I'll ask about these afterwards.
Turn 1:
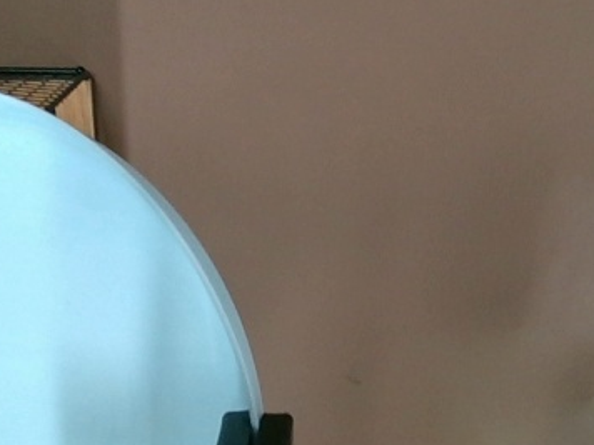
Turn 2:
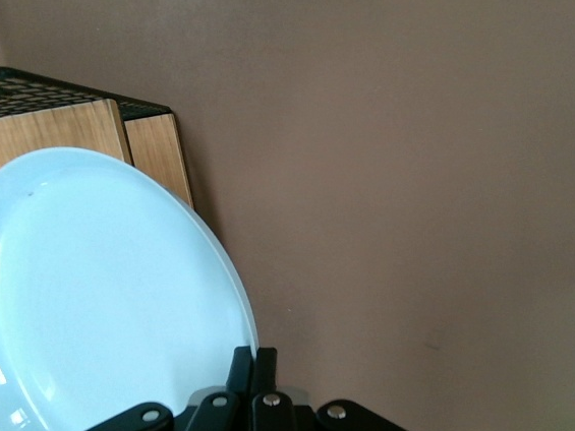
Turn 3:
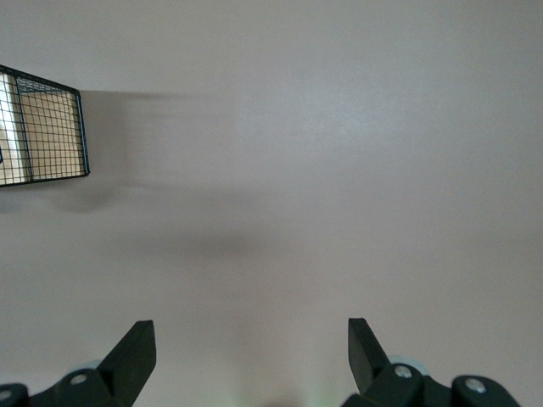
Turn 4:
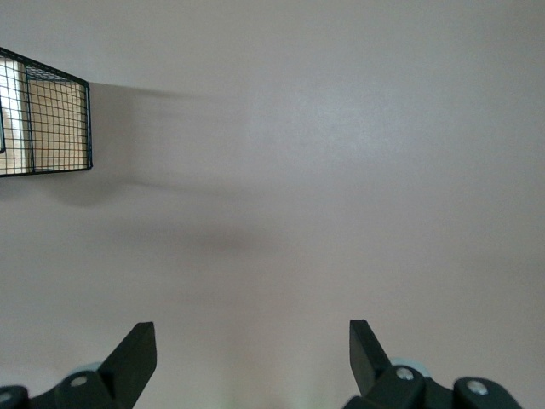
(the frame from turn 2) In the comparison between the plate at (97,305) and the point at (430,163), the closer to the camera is the plate at (97,305).
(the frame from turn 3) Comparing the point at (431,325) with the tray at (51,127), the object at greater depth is the point at (431,325).
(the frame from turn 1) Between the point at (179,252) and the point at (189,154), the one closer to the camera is the point at (179,252).
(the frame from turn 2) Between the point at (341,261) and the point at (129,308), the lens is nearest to the point at (129,308).
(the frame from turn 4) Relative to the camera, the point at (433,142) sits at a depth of 59.0 centimeters.
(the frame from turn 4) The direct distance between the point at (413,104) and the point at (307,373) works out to 56.2 centimeters.
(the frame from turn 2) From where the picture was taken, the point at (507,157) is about 41.5 centimeters away.
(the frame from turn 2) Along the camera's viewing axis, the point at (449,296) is 44.4 centimeters out.
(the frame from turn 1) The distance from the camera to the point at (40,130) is 16.0 centimeters.
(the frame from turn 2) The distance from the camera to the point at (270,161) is 40.8 centimeters.
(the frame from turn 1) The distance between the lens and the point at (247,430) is 15.0 centimeters.
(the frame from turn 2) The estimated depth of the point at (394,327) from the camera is 45.0 centimeters.
